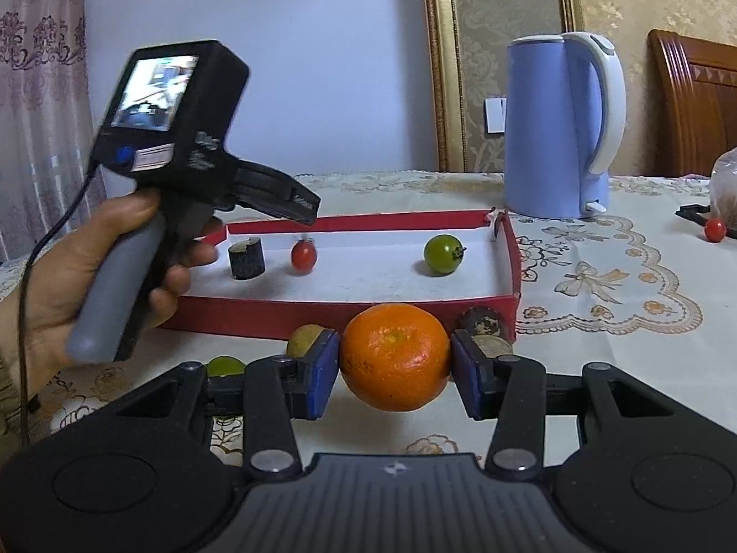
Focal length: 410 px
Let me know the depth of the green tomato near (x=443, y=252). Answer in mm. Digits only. 356
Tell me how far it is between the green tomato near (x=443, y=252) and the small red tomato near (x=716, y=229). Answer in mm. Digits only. 319
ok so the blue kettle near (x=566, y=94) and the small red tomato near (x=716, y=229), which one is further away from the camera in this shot blue kettle
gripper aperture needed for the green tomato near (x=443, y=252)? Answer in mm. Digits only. 35
